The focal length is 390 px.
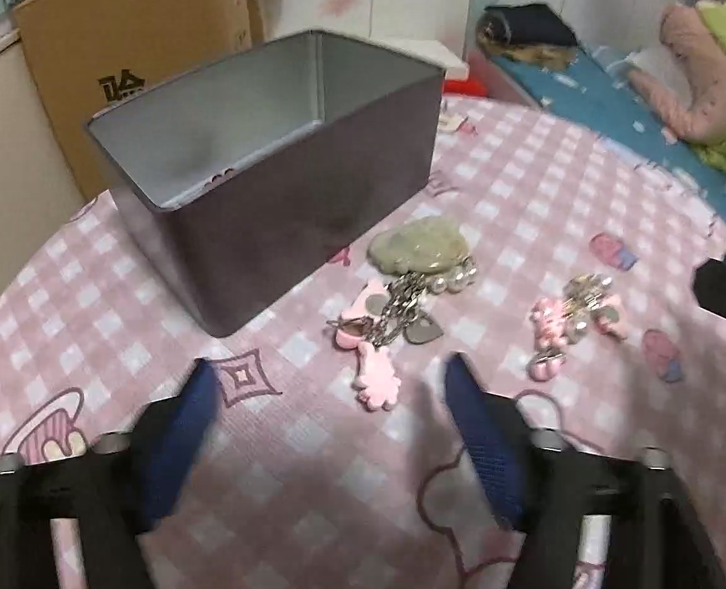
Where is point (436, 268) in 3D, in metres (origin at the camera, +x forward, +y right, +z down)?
(0.167, 0.032, -0.011)

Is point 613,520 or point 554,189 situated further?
point 554,189

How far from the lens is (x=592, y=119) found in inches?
35.24

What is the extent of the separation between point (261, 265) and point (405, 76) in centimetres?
12.3

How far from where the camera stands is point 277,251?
14.3 cm

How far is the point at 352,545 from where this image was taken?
4.26 inches

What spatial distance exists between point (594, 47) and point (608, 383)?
71.40 inches

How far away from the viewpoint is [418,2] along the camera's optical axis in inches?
44.70

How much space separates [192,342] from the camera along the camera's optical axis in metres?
0.148

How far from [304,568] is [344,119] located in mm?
152

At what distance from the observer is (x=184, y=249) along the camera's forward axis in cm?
10.9

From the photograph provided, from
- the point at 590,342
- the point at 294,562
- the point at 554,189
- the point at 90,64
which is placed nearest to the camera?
the point at 294,562

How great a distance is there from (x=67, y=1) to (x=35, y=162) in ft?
1.190

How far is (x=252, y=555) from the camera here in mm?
103

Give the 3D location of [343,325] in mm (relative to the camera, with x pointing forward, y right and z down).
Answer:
(149, -7, 12)

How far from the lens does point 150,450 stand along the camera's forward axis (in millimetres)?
68

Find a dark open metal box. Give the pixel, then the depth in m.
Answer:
(270, 176), 0.117 m

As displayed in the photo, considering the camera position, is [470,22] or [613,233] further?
[470,22]

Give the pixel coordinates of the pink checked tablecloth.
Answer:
[308,512]
